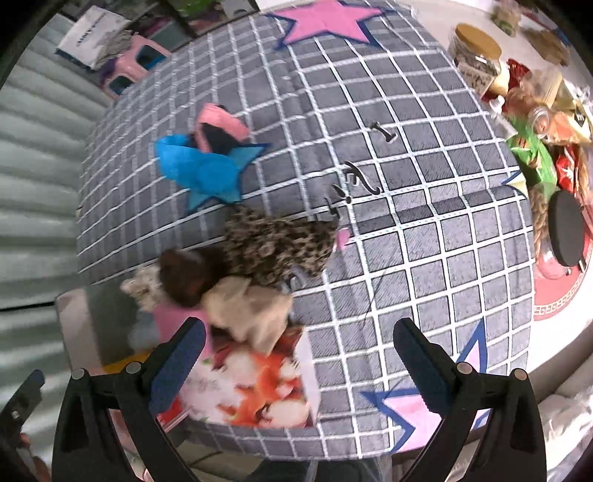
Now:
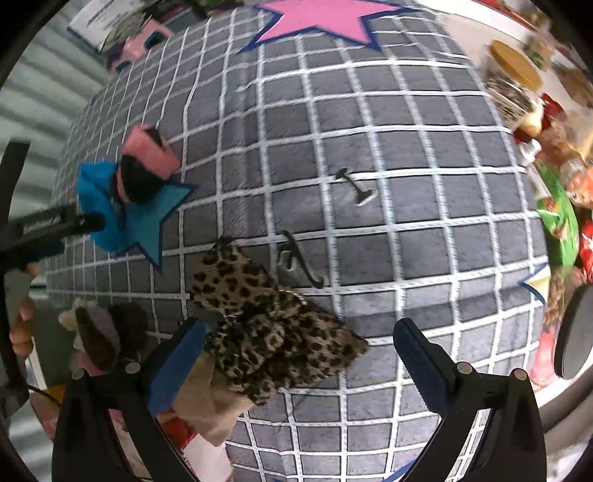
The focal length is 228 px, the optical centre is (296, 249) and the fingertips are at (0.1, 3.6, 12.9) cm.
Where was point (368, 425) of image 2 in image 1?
[431, 300]
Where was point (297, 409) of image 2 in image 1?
[376, 286]
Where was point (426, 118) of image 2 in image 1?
[419, 89]
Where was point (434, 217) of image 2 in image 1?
[436, 145]
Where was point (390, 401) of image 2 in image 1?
[441, 273]
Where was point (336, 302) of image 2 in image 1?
[390, 201]
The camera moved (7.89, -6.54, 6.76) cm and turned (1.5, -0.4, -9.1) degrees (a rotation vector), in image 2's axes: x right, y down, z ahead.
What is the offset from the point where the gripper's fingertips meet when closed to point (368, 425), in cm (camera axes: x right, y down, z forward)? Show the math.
Same point in image 1: (431, 300)
Lens distortion: too large to triangulate
Estimated depth ≈ 14.9 cm
Right of the camera ≈ 6.4 cm
Down from the camera ≈ 15.5 cm
Offset = (right, down, depth) − fingertips = (6.4, 15.5, 14.9) − (0.1, 3.6, 12.9) = (6.3, 11.9, 2.0) cm
Would closing now pinch that exact spot? no
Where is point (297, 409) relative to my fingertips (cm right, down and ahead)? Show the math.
Same point in image 1: (376, 286)
Lens distortion: too large to triangulate
Estimated depth ≈ 16.5 cm
Right of the camera ≈ 0.1 cm
Down from the camera ≈ 14.2 cm
Offset = (right, down, depth) − fingertips = (0.1, 14.2, 16.5) − (0.1, 3.6, 12.9) = (0.0, 10.6, 3.6) cm
Would closing now pinch that exact spot? no
